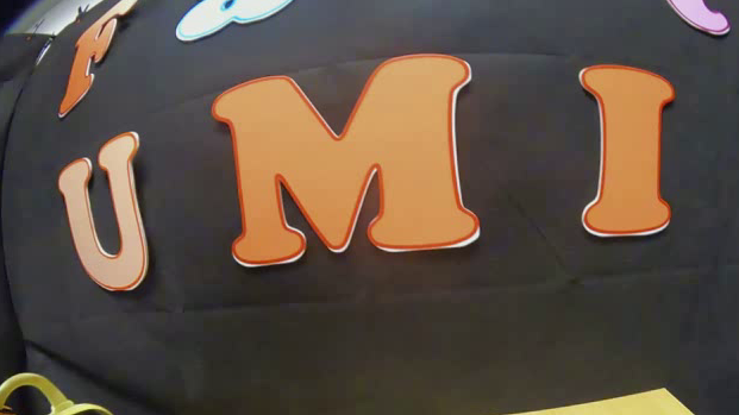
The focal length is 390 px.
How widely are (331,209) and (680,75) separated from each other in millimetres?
587

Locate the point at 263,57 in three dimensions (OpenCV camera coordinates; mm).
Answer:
(-162, -255, 505)

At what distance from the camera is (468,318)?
52.1cm

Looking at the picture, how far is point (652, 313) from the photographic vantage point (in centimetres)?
48.0

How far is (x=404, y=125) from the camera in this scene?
1.603 ft

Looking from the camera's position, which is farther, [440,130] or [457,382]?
[457,382]

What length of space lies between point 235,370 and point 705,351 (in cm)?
89.5

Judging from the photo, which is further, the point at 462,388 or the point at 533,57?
the point at 462,388

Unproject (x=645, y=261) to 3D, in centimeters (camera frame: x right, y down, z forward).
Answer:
(41.9, 7.0, 47.2)

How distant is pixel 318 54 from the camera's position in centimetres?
49.5

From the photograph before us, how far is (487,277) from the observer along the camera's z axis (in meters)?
0.507

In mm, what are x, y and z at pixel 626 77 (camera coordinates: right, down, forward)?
(348, -249, 445)

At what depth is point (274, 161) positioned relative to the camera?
0.515 meters

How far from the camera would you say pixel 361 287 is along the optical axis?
1.745ft

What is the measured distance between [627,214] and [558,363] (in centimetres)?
30.0

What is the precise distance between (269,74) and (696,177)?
660 millimetres

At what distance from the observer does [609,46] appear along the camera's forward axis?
44.3cm

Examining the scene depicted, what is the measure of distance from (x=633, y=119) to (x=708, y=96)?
0.181m

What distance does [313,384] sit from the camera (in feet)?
1.891

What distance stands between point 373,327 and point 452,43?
0.476 metres
